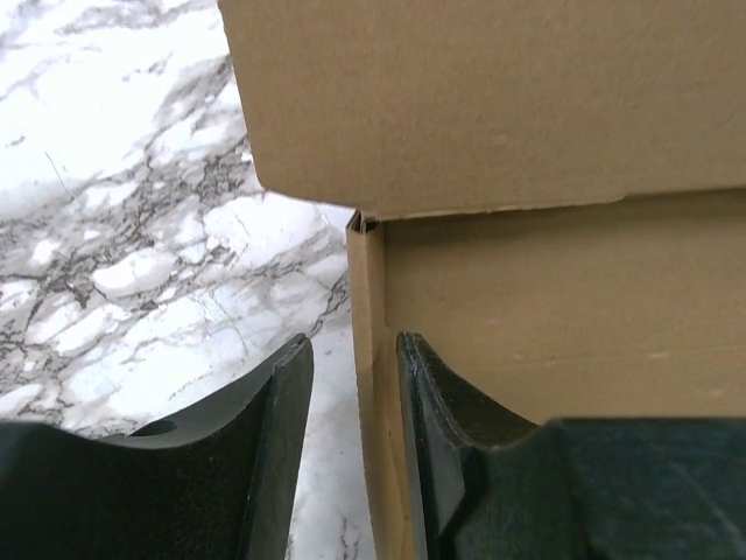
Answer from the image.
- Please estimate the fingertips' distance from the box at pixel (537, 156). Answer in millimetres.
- Approximately 79mm
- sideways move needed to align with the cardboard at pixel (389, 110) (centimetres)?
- 1.0cm right
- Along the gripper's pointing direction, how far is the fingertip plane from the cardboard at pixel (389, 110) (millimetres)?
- Approximately 14mm
